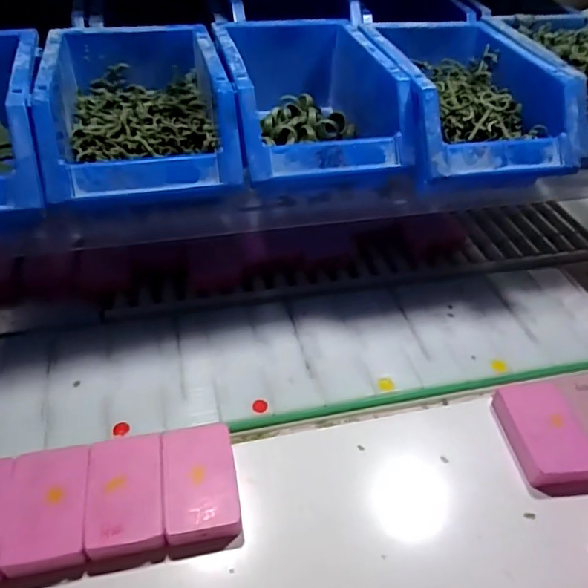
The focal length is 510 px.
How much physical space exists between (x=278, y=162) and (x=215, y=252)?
0.145 metres

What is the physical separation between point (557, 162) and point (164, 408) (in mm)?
337

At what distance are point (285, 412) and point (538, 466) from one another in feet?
0.560

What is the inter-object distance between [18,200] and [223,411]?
189 mm

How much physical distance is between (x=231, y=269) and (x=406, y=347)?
0.171 meters

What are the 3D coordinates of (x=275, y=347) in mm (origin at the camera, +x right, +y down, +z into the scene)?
(-15, 43, 409)

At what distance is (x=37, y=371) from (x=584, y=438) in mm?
389

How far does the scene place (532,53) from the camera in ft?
1.346

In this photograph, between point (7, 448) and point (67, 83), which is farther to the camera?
point (67, 83)

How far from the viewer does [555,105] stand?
0.383 meters

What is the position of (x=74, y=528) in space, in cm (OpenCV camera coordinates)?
(-12.4, 13.3, 29.1)

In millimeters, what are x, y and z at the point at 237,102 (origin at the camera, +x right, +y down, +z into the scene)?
(-37, -125, 337)

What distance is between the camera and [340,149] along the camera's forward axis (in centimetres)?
35.9

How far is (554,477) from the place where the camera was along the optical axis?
330mm

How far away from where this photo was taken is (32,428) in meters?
0.349

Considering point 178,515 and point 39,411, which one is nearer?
point 178,515

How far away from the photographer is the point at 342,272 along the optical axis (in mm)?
491

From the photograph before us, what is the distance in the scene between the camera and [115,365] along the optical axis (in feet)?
1.272

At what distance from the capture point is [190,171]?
1.103ft

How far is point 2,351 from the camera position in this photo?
393mm

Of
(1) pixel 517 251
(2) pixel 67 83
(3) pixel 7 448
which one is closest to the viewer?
(3) pixel 7 448

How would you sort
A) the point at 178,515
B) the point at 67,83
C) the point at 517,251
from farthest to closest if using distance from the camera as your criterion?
the point at 517,251 → the point at 67,83 → the point at 178,515
